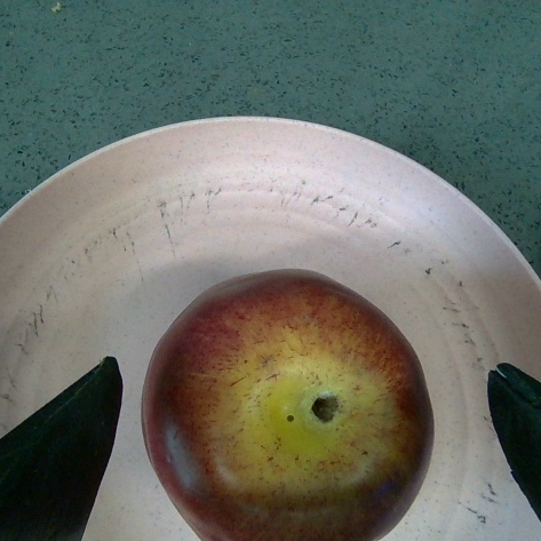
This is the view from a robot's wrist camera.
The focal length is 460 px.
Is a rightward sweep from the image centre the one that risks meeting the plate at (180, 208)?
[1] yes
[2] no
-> [2]
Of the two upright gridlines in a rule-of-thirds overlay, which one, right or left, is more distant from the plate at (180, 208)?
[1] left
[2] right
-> [2]
